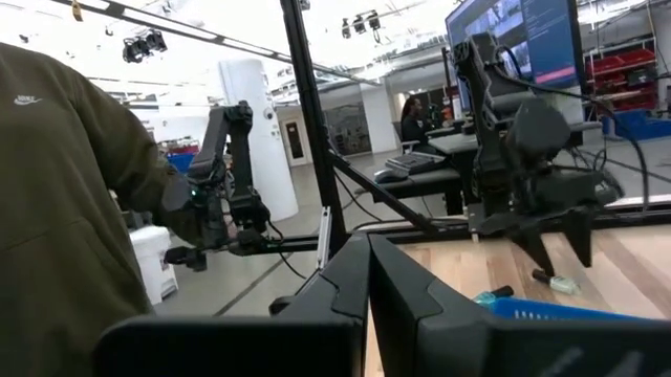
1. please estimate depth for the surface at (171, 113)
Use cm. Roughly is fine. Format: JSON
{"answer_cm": 418}
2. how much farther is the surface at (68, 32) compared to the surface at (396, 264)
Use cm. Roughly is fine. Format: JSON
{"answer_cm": 308}
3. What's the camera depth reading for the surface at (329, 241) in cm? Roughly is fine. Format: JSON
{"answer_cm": 75}
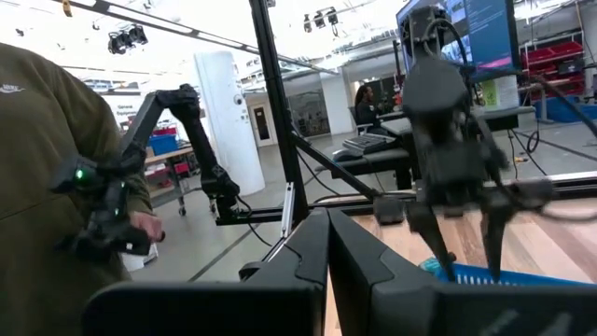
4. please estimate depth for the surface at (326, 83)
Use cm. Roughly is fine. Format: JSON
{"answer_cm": 502}
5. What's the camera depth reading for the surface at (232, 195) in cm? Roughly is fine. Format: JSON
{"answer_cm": 89}
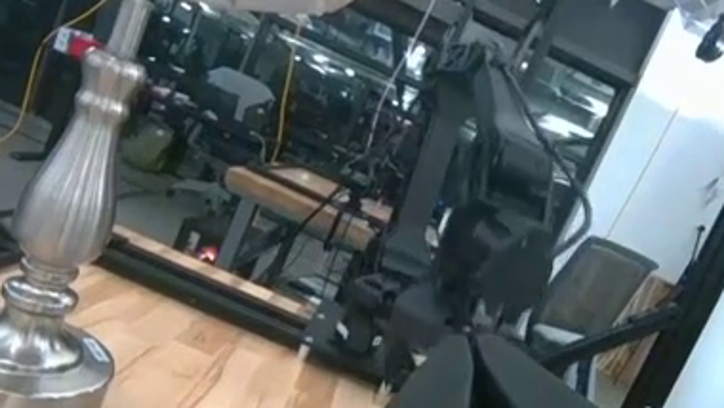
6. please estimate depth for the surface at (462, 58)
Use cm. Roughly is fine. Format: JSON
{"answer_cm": 73}
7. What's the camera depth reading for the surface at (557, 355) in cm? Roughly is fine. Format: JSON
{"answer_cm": 74}
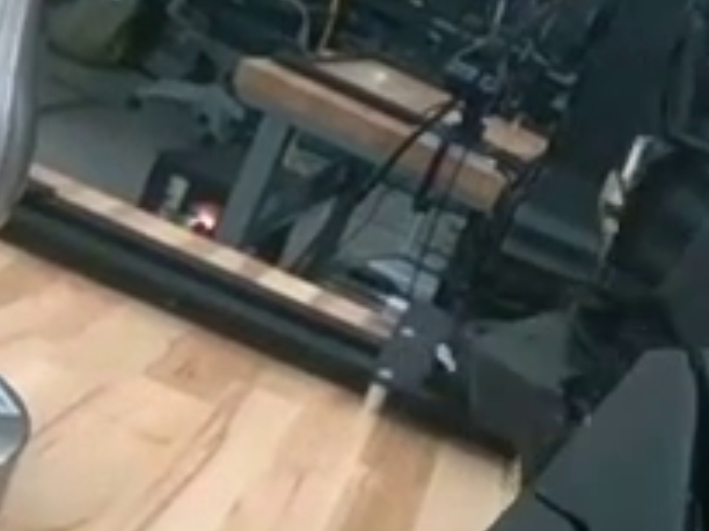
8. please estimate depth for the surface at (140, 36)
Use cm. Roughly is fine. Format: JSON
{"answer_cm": 423}
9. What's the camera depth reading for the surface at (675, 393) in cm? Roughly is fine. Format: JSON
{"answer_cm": 9}
